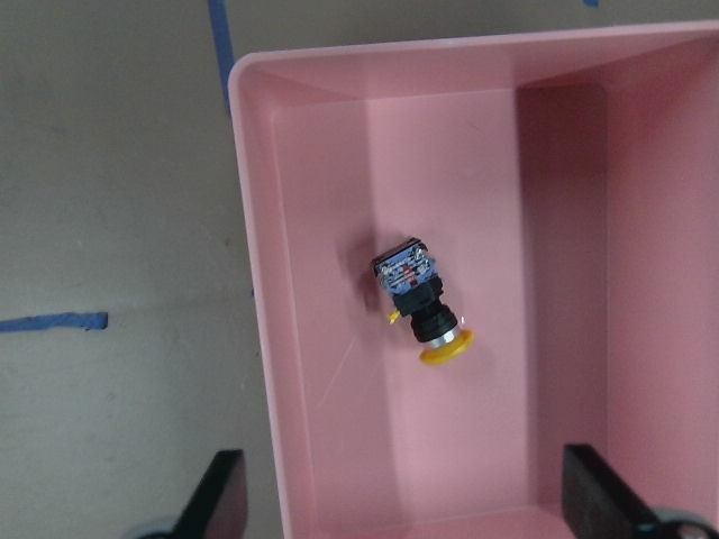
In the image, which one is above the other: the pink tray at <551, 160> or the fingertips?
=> The pink tray at <551, 160> appears above the fingertips in the image.
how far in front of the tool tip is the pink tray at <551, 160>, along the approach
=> I'd say 19.7 centimeters.
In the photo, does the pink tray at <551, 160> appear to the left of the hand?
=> No.
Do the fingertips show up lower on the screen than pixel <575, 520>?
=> No.
